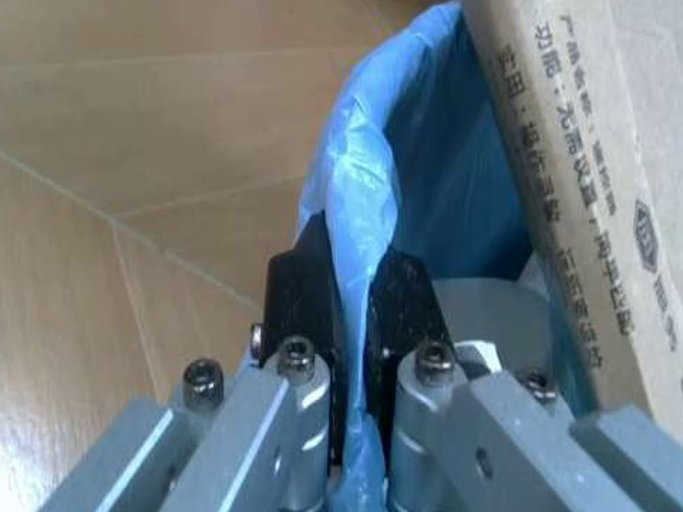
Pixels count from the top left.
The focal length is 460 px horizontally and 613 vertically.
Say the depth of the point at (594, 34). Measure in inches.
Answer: 4.0 inches.
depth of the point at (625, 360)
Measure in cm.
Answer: 9.8 centimeters.
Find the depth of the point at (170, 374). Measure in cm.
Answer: 31.2 centimeters.
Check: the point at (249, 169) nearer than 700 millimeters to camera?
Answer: Yes.
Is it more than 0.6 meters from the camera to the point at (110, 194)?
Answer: No.
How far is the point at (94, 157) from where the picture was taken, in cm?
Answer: 36.1 centimeters.
